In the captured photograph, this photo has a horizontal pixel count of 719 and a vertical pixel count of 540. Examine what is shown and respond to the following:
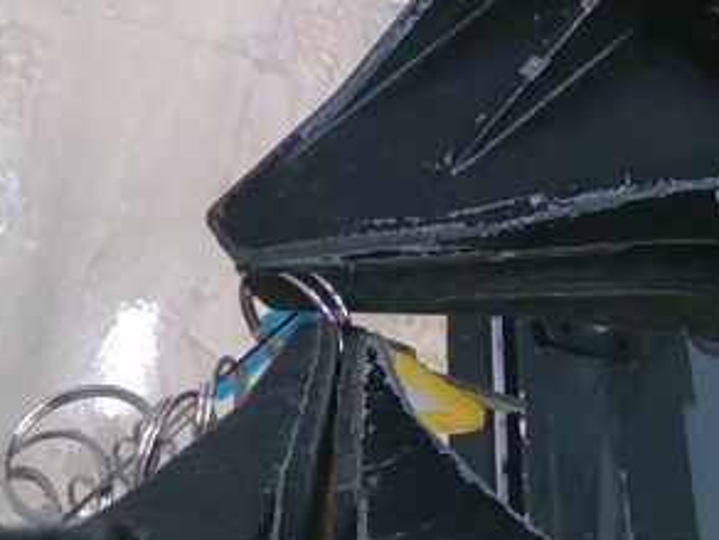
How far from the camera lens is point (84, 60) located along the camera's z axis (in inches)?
16.77

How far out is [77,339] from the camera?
0.380m

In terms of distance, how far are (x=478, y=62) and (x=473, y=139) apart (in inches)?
0.66

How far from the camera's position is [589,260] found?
139 millimetres

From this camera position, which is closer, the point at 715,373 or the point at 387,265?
the point at 387,265

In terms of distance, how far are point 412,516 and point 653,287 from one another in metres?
0.073

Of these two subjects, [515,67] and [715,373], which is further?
[715,373]

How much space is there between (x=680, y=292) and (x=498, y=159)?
33mm

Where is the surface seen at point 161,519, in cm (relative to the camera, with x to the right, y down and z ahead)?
(-1.6, 1.9, 7.8)

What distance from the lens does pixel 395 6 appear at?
1.791ft

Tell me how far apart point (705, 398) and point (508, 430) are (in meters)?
0.142

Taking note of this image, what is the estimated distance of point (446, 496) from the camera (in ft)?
0.275

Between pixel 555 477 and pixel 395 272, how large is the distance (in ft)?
1.170

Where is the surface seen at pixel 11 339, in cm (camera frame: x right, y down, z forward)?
(-13.0, 2.5, 36.7)

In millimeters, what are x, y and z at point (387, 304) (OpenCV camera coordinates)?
(4, 5, 150)

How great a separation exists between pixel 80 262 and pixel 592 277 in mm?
291

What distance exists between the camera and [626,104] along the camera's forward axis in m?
0.138

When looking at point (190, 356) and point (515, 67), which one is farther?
point (190, 356)

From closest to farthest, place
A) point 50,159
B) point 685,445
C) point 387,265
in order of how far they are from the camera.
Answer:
1. point 387,265
2. point 50,159
3. point 685,445

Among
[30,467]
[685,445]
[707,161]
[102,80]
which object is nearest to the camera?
[707,161]

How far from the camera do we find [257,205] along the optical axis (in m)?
0.147

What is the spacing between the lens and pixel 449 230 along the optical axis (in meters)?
0.136

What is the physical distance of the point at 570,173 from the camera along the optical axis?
135 millimetres
